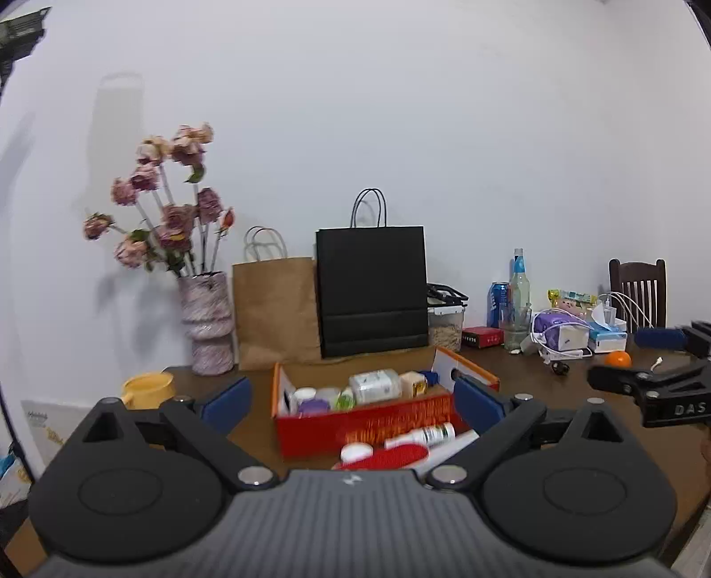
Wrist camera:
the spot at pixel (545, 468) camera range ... 5 centimeters
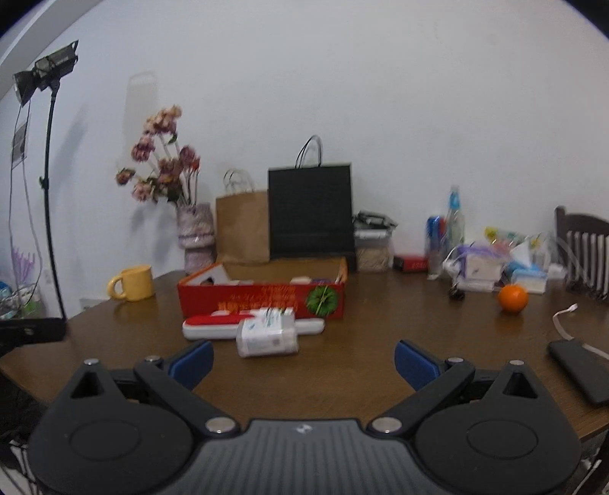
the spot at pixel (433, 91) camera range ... 75 centimeters
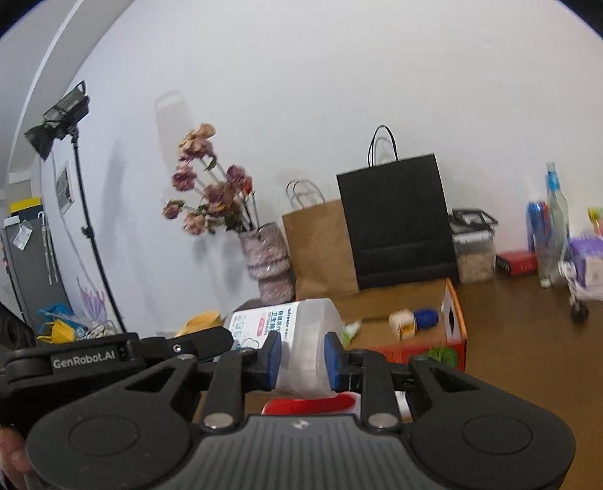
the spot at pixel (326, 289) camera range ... 80 centimeters
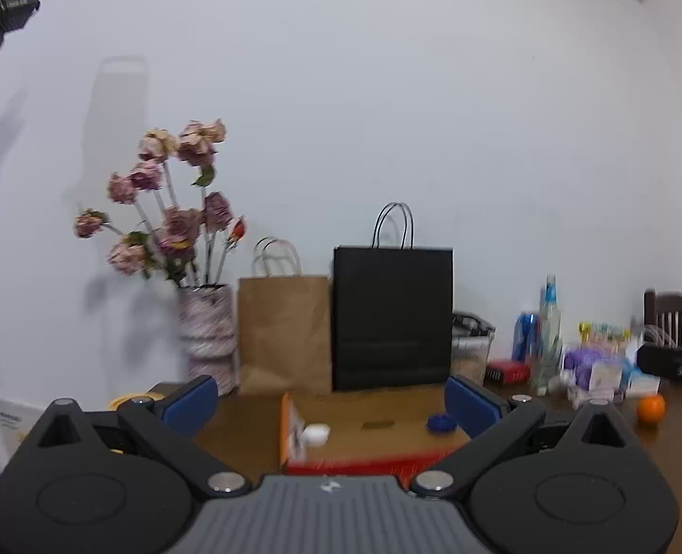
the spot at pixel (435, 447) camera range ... 51 centimeters
